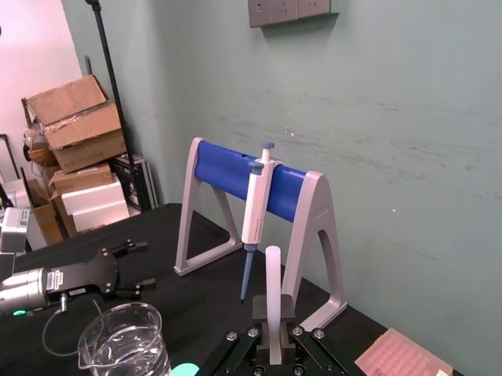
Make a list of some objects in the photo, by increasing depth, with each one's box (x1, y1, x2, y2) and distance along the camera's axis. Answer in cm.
1. blue and white pipette stand: [174, 138, 347, 331]; 38.7 cm
2. glass beaker: [78, 302, 171, 376]; 40.4 cm
3. pipette: [241, 142, 282, 302]; 41.6 cm
4. cardboard box: [26, 75, 107, 125]; 157.9 cm
5. cardboard box: [62, 174, 125, 215]; 167.0 cm
6. cardboard box: [42, 103, 120, 150]; 167.5 cm
7. cardboard box: [50, 190, 78, 237]; 169.0 cm
8. cardboard box: [49, 164, 113, 194]; 170.6 cm
9. cardboard box: [53, 129, 126, 173]; 173.2 cm
10. cardboard box: [73, 200, 129, 232]; 174.3 cm
11. cardboard box: [33, 204, 63, 246]; 202.8 cm

